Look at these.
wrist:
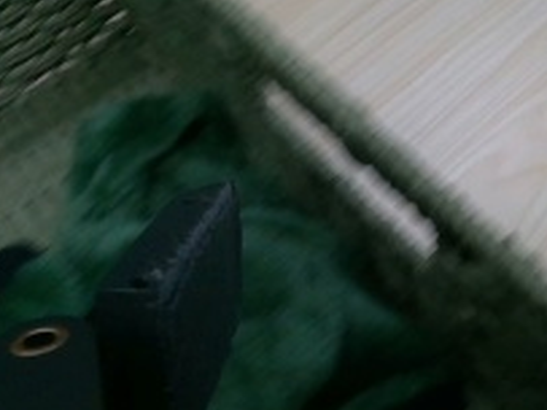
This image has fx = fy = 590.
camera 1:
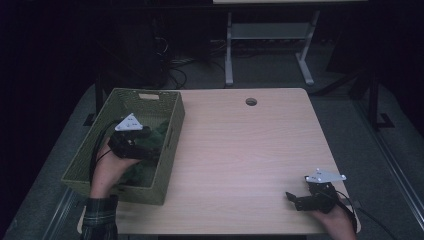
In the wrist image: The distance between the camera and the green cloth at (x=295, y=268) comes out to 21.3 cm.
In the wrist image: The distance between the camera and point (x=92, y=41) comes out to 32.3 cm.
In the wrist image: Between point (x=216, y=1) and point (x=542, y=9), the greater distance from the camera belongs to point (x=542, y=9).
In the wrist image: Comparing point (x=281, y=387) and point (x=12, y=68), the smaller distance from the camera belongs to point (x=281, y=387).
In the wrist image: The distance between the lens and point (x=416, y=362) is 20.4 cm.
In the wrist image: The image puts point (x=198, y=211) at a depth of 9.2 cm.
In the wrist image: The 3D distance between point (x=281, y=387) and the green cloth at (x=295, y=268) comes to 4.1 cm.
